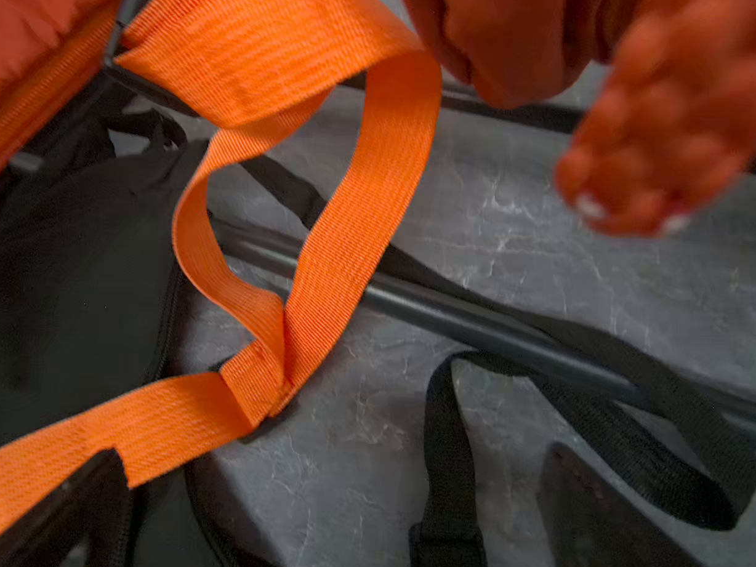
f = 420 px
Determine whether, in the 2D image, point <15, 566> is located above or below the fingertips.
below
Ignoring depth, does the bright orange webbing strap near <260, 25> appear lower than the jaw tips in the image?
no
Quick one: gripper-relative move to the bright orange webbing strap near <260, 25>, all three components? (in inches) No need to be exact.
left: 1 inch, up: 3 inches, forward: 3 inches
